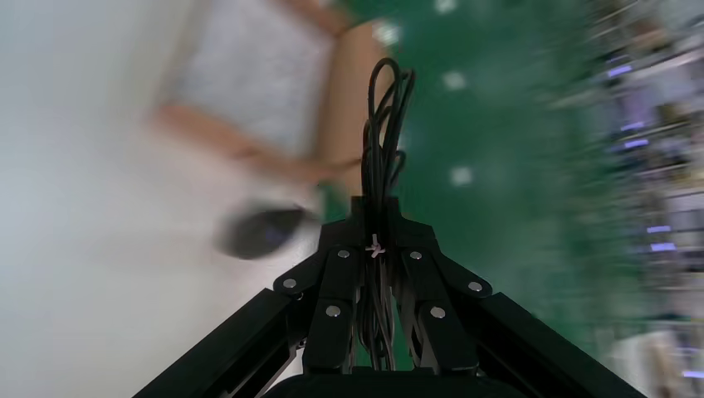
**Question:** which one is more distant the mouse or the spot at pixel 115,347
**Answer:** the mouse

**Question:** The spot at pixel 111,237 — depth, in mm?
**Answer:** about 306 mm

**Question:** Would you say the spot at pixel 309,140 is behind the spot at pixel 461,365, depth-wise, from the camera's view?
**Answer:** yes

